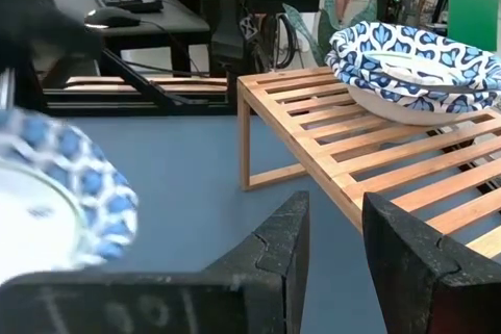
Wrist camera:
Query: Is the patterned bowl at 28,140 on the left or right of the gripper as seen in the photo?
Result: Easy: left.
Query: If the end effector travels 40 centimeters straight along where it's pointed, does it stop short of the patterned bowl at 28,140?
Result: No.
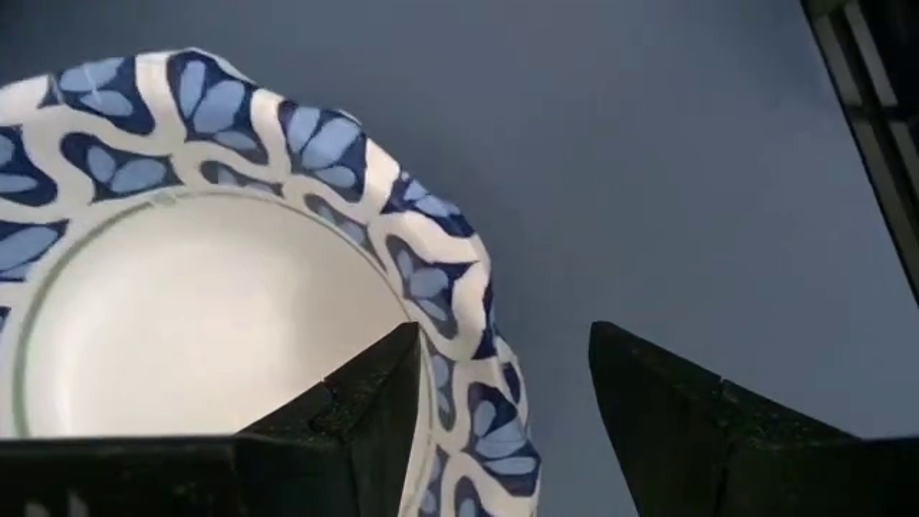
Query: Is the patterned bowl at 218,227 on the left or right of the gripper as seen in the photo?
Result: Easy: left.
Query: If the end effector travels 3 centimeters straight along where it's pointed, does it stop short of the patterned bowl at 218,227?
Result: Yes.
